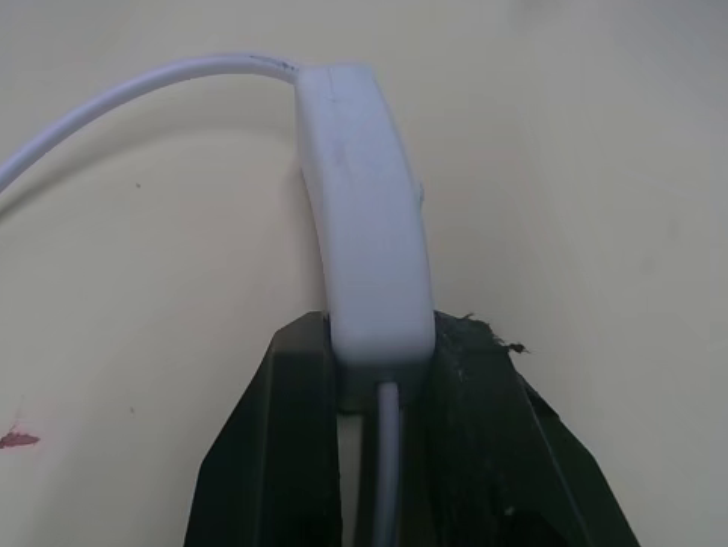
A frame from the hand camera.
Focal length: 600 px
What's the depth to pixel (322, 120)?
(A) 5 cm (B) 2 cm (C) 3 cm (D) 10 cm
(D) 10 cm
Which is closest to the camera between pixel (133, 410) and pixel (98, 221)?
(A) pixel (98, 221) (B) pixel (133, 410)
(B) pixel (133, 410)
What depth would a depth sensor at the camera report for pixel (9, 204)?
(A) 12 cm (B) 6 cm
(A) 12 cm
